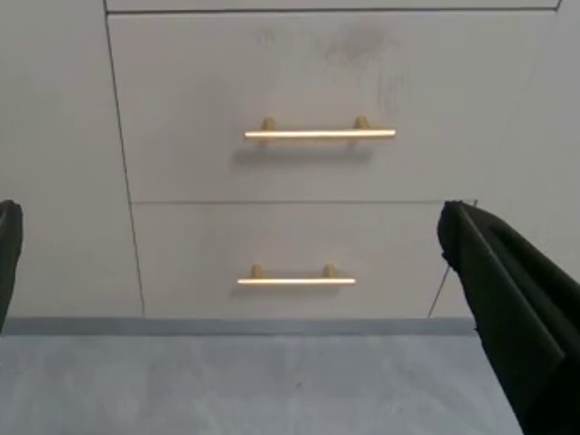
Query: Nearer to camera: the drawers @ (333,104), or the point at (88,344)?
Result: The drawers @ (333,104), I think.
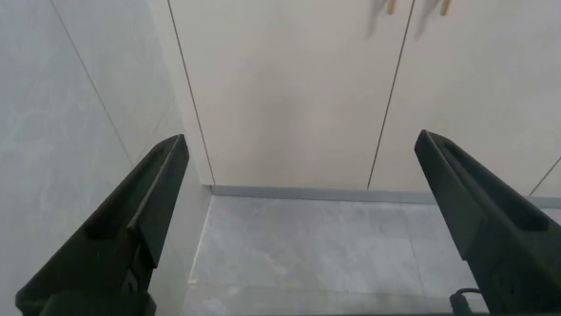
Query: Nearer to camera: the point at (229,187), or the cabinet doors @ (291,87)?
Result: The cabinet doors @ (291,87), I think.
